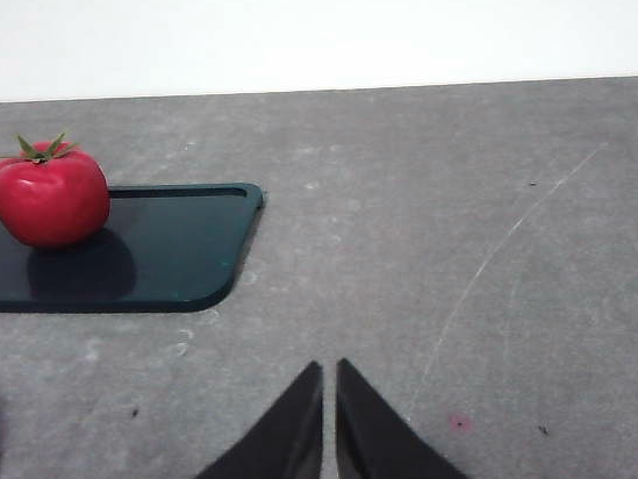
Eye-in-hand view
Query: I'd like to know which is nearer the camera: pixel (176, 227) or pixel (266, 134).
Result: pixel (176, 227)
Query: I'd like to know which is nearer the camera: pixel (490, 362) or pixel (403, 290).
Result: pixel (490, 362)
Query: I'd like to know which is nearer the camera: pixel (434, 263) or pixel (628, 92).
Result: pixel (434, 263)
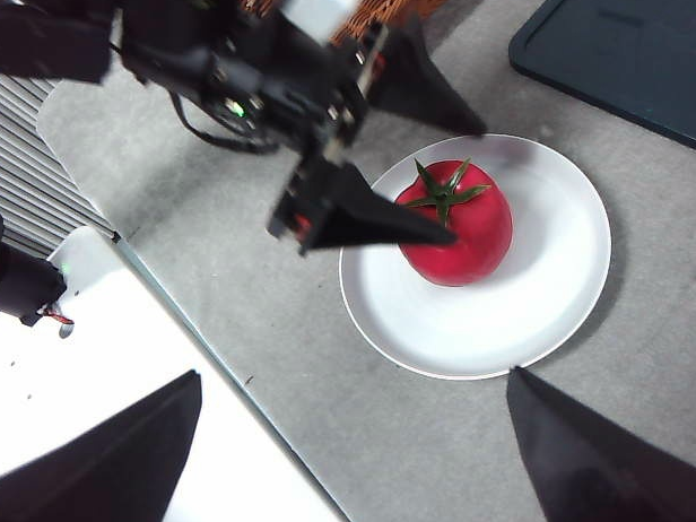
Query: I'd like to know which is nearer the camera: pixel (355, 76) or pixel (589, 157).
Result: pixel (355, 76)
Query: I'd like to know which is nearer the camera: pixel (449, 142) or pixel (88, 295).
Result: pixel (449, 142)
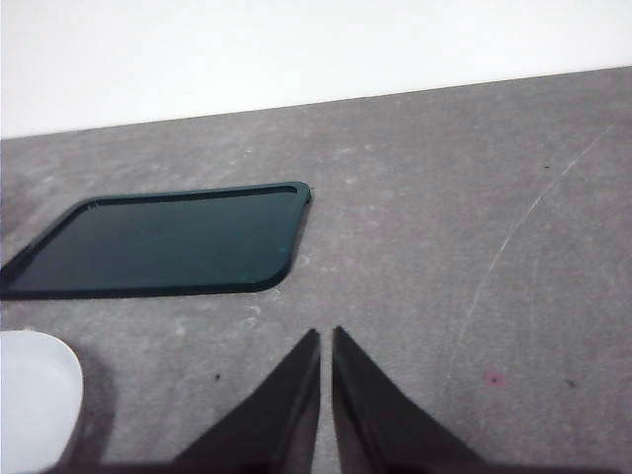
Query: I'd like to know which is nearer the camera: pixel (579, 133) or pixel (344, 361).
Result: pixel (344, 361)
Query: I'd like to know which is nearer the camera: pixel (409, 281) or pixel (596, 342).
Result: pixel (596, 342)
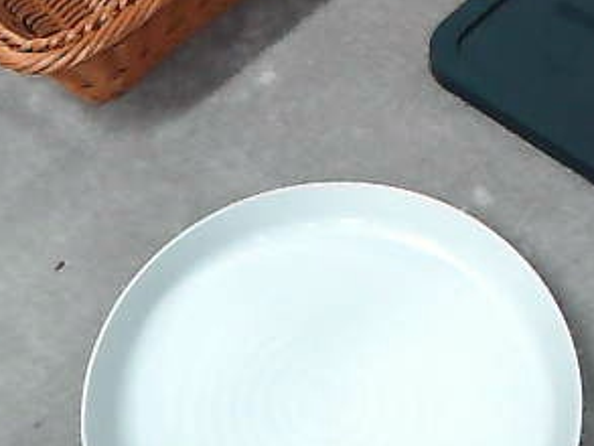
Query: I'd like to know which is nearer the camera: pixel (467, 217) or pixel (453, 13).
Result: pixel (467, 217)
